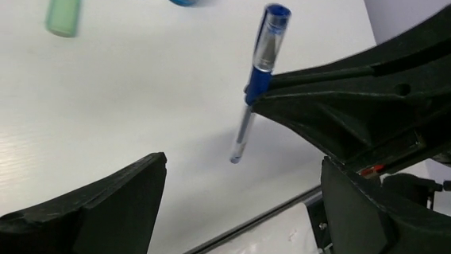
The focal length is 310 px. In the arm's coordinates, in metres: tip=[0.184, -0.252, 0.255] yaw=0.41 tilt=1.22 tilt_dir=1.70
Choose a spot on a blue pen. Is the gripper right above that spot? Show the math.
Blue pen: at (275, 17)
Where the gripper would land: (115, 184)
Gap right in the picture ≈ -0.012 m, after correcting for the viewing angle (in raw pixels, the point is right of the landing spot)
Gap up in the picture ≈ 0.053 m
Picture right, in the arm's axes = (cos(yaw), sin(yaw)) = (cos(0.41), sin(0.41)) = (0.917, 0.399)
Picture up, in the arm's axes = (-sin(yaw), cos(yaw)) = (-0.399, 0.917)
Move = gap right × picture right + gap up × picture up = -0.012 × (0.917, 0.399) + 0.053 × (-0.399, 0.917) = (-0.032, 0.044) m
Goal = tip + move = (0.184, -0.252) + (-0.032, 0.044) = (0.152, -0.208) m
Length of the move = √((-0.032)² + 0.044²) = 0.054 m
Lined up (within 0.02 m)? 0.054 ≥ 0.02, so no
